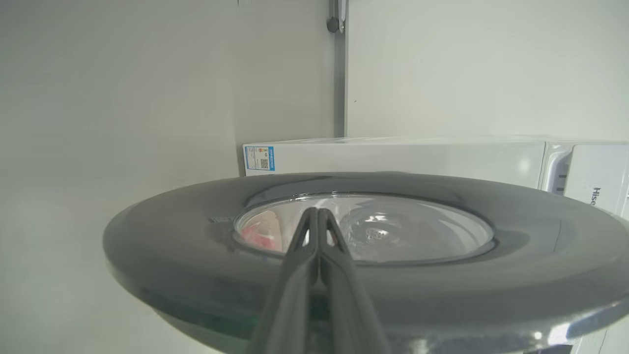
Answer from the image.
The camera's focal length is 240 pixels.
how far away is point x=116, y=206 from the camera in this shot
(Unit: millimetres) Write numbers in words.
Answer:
four hundred eleven millimetres
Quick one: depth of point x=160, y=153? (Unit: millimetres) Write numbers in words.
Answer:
four hundred seventy millimetres
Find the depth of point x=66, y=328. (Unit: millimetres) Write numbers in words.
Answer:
three hundred fifty-eight millimetres
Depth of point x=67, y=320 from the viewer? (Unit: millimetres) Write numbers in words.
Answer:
three hundred fifty-nine millimetres
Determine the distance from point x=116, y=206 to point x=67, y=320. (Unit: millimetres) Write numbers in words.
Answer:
one hundred ninety-three millimetres
